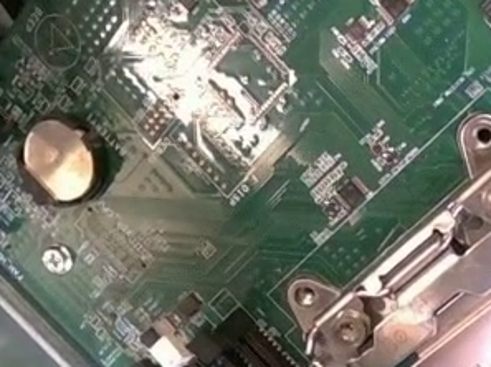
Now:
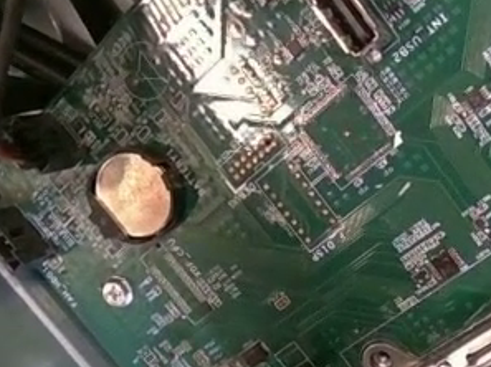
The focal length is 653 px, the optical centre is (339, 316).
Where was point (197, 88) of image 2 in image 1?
[106, 52]
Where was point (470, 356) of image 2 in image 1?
[382, 278]
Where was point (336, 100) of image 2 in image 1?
[232, 47]
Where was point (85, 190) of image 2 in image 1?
[16, 162]
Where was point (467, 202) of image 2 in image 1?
[363, 130]
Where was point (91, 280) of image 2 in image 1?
[33, 251]
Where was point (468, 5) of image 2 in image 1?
out of view
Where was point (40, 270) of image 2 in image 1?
out of view
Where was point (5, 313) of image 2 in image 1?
out of view
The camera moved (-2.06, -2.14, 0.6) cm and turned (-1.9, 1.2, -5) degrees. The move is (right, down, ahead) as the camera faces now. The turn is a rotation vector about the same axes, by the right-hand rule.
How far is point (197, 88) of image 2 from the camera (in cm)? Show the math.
Match in image 1: (106, 52)
Lens distortion: small
Without the rotation = (106, 52) rotated by (1.9, -1.2, 5) degrees = (112, 4)
Shift in x = 112 - 197 = -85 px
Pixels from centre = 112 - 339 = -227 px
Depth = (focal length * move right - pixels from centre * move ahead) / shift = (653 * (-2.06) - (-227) * 0.6) / (-85) = (-1345.18 - (-136.2)) / (-85) = -1208.98 / (-85) = 14.2 cm
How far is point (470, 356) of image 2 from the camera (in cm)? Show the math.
Match in image 1: (382, 278)
Lens distortion: small
Without the rotation = (382, 278) rotated by (1.9, -1.2, 5) degrees = (372, 260)
Shift in x = 372 - 470 = -98 px
Pixels from centre = 372 - 339 = 33 px
Depth = (focal length * move right - pixels from centre * move ahead) / shift = (653 * (-2.06) - 33 * 0.6) / (-98) = (-1345.18 - 19.8) / (-98) = -1364.98 / (-98) = 13.9 cm
